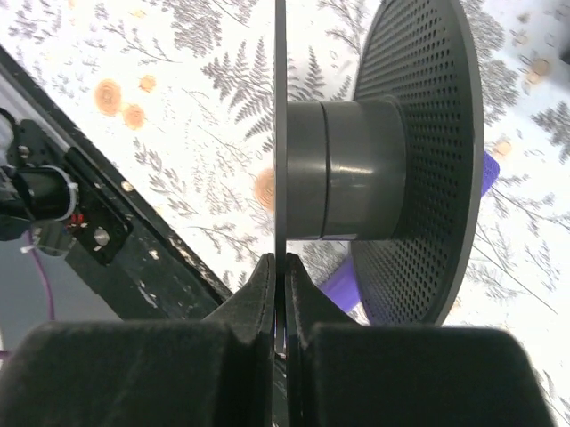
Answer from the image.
1. Range to the surface at <109, 257>? Use centimetres. A rough figure will do.
Close to 42 centimeters.
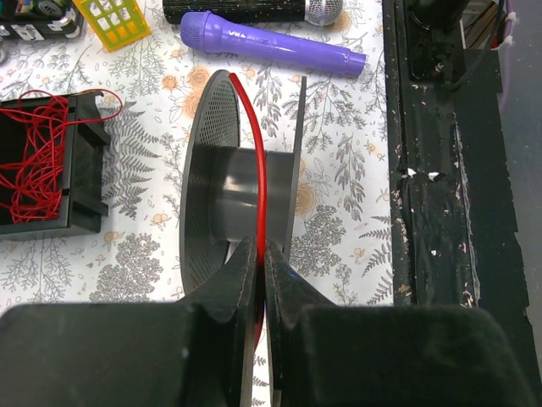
2. Range to the surface at <174, 186>? Use centimetres. A rough figure will do.
Close to 40 centimeters.
